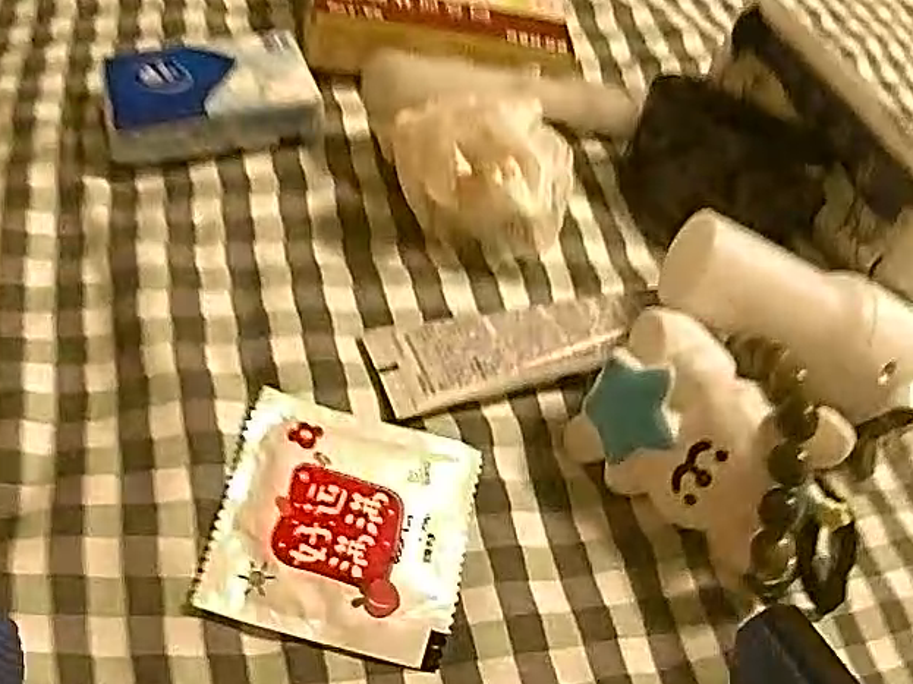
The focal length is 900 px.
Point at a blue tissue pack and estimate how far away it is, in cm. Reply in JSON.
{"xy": [233, 93], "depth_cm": 28.7}
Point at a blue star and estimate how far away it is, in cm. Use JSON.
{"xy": [625, 403], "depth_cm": 22.8}
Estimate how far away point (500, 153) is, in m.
0.269
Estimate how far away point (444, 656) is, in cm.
21.0
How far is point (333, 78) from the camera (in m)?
0.333
